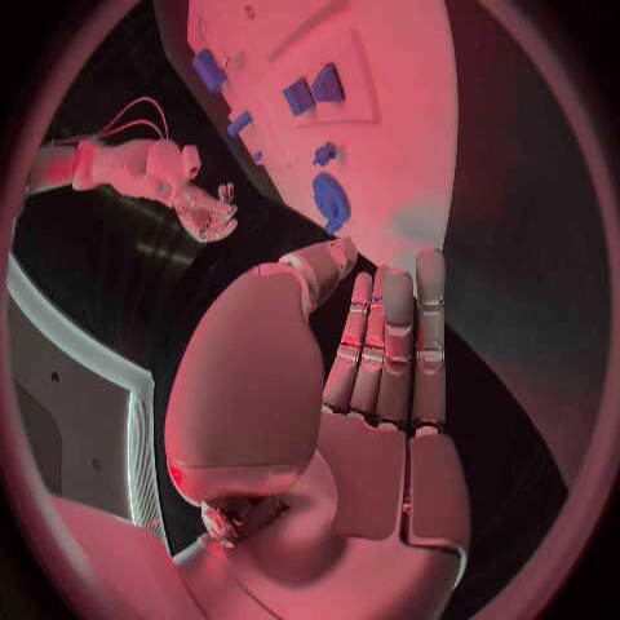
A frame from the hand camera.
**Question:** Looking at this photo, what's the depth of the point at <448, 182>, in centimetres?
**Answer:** Around 8 centimetres.

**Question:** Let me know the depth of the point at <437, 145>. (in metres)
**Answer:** Roughly 0.07 metres from the viewpoint.

